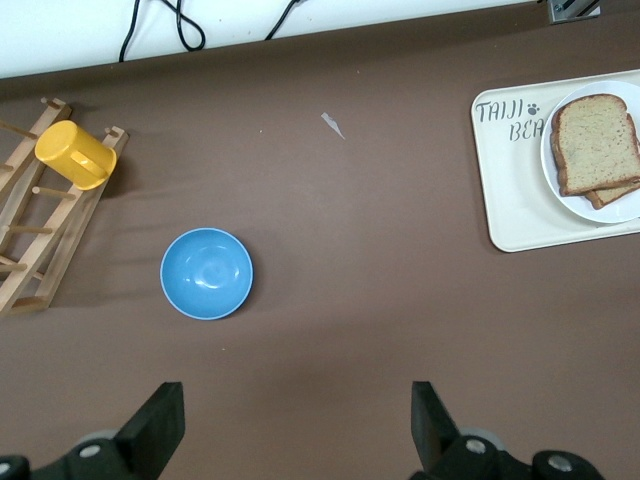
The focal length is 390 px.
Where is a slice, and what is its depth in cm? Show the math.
Position in the image: (594, 140)
Opposite edges: (585, 97), (603, 188)
Span in the image = √((603 − 585)² + (188 − 97)²) = 93 px
Actual span ≈ 13.9 cm
Depth = focal length × actual span ÷ span in the image = 390 × 13.9 ÷ 93 = 58.3 cm
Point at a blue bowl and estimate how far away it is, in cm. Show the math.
Position in the image: (205, 269)
Opposite edges: (160, 274), (252, 274)
Span in the image = 252 − 160 = 92 px
Actual span ≈ 13.4 cm
Depth = focal length × actual span ÷ span in the image = 390 × 13.4 ÷ 92 = 56.8 cm
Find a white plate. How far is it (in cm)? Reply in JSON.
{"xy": [625, 209], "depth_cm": 63.0}
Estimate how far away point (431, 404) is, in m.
0.128
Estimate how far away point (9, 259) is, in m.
0.601
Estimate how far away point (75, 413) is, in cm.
60.5
